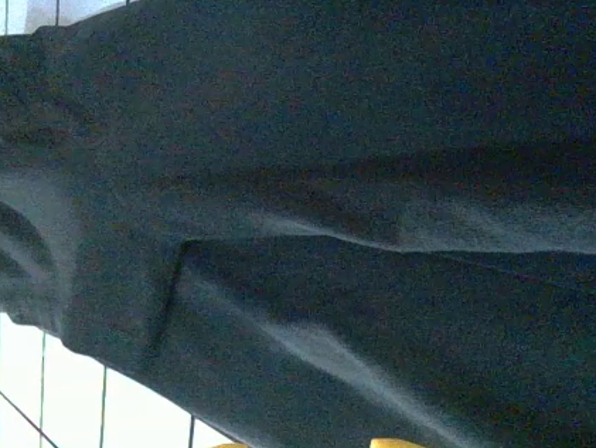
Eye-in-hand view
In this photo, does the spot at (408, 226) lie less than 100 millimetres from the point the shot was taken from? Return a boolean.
False
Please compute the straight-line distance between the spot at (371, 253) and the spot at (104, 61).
Measured point to point, the spot at (371, 253) and the spot at (104, 61) are 212 millimetres apart.
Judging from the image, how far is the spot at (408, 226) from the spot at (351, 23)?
The real-world distance between the spot at (408, 226) and the spot at (351, 23) is approximately 87 millimetres.
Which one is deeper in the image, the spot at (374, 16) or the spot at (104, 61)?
Measured from the camera, the farther of the spot at (104, 61) and the spot at (374, 16) is the spot at (104, 61).
